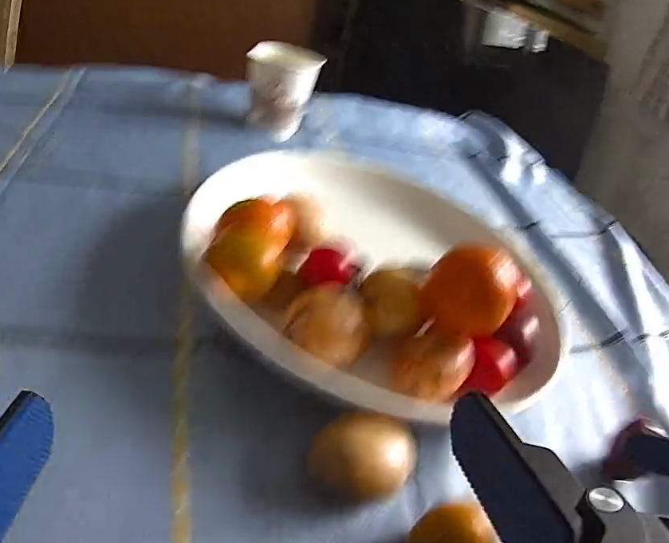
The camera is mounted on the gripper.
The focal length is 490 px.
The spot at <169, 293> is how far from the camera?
27.0 centimetres

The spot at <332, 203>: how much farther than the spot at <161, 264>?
9.8 centimetres

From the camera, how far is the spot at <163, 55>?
113.0 centimetres

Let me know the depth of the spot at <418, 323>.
25.3 centimetres

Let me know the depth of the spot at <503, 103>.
139.5 centimetres

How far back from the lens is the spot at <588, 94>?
145.2 centimetres

